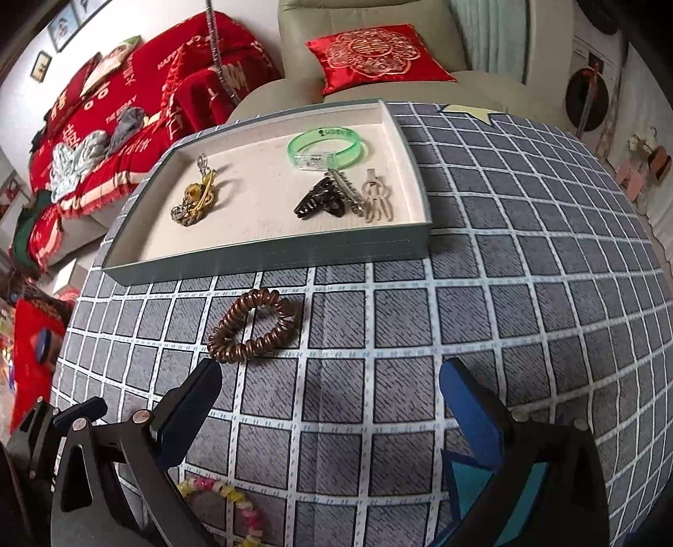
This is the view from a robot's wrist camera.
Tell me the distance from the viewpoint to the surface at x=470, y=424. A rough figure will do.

approximately 7 centimetres

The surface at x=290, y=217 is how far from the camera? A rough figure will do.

approximately 20 centimetres

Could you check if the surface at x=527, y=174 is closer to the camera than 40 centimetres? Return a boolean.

true

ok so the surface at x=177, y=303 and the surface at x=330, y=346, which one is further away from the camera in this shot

the surface at x=177, y=303

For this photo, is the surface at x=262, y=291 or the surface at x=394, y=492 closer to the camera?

the surface at x=394, y=492

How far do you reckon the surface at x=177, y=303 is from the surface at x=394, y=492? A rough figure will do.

approximately 20 centimetres

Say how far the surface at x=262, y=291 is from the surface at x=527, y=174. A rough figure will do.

approximately 28 centimetres

